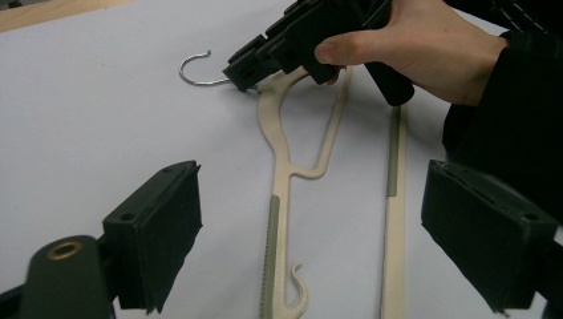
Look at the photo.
- estimated depth of the surface at column 173, row 153: 20.3 centimeters
- the surface at column 149, row 204 depth estimate: 6.9 centimeters
- the surface at column 32, row 145 z distance from camera: 19.5 centimeters
- distance camera to the surface at column 368, row 298: 15.5 centimeters
- the surface at column 464, row 101 distance from lens: 20.7 centimeters
- camera depth of the surface at column 40, row 205: 17.0 centimeters
